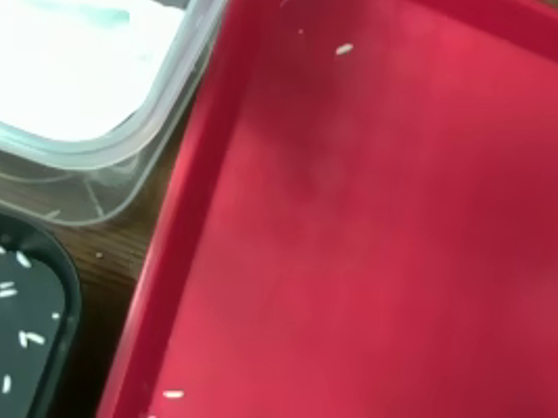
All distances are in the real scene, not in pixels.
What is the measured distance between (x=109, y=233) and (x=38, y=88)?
5.3cm

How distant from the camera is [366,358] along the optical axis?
0.254 metres

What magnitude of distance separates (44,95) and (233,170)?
2.60 inches

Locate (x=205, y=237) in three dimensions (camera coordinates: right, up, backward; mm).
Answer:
(-25, -11, -252)

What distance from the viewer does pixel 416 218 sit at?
0.868ft

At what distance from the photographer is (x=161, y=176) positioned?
255 mm

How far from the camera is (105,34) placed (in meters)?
0.233

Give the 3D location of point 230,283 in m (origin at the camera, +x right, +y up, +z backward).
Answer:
(-0.017, -0.027, -0.251)

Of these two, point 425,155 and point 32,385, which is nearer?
point 32,385

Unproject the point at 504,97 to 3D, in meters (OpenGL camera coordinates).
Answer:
(0.095, 0.047, -0.278)

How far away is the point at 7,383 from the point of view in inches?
9.24

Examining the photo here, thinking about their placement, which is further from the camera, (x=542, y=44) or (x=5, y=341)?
(x=542, y=44)

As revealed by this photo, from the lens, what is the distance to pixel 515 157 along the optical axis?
0.901ft

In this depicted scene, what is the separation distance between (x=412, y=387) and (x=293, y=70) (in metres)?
0.130

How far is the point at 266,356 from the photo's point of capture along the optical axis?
24.9cm

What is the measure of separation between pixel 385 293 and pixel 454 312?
0.030m

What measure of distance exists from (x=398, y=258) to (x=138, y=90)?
111 mm

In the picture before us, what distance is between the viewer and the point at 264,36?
0.263 metres

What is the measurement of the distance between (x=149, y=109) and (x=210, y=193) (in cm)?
4.2

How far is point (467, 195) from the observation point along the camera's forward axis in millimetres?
269

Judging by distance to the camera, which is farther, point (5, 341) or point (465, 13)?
point (465, 13)
